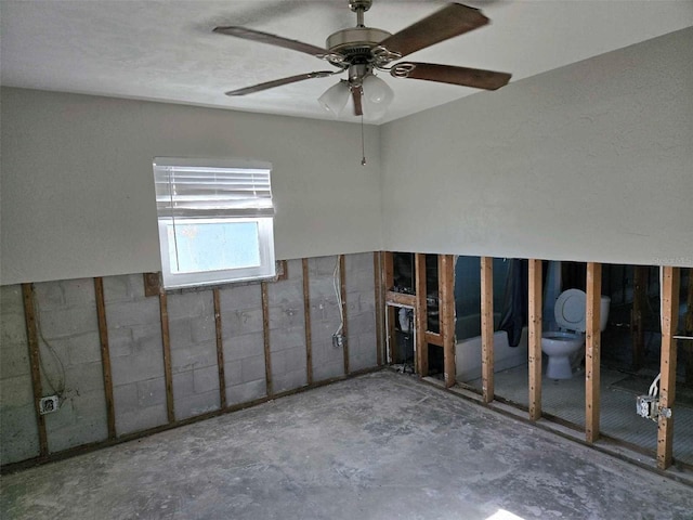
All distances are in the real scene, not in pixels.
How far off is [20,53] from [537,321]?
11.7 ft

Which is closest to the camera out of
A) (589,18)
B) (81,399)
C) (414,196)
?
(589,18)

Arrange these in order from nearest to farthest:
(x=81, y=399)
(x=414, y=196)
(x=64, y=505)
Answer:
1. (x=64, y=505)
2. (x=81, y=399)
3. (x=414, y=196)

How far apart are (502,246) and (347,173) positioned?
166 centimetres

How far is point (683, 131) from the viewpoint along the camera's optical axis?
232cm

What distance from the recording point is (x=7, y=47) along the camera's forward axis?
2.11m

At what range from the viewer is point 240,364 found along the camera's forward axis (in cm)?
372

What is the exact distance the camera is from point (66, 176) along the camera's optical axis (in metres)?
2.93

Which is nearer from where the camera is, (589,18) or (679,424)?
(589,18)

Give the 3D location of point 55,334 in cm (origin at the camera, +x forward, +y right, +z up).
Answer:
(295, -197, -50)

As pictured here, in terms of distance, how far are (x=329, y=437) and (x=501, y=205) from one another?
2146 mm

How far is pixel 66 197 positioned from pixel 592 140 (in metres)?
3.44

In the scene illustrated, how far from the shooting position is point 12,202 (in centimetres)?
276

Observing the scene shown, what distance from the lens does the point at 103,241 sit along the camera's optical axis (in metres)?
3.08

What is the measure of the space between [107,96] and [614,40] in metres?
3.19

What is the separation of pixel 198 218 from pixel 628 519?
10.8ft

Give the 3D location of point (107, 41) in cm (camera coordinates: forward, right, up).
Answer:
(210, -115, 105)

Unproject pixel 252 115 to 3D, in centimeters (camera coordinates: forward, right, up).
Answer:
(367, -79, 122)

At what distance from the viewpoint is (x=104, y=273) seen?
10.2 ft

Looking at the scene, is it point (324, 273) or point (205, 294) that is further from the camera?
point (324, 273)

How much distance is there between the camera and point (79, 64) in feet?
7.82

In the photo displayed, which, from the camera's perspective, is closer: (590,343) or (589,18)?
(589,18)

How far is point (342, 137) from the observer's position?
4.19 m
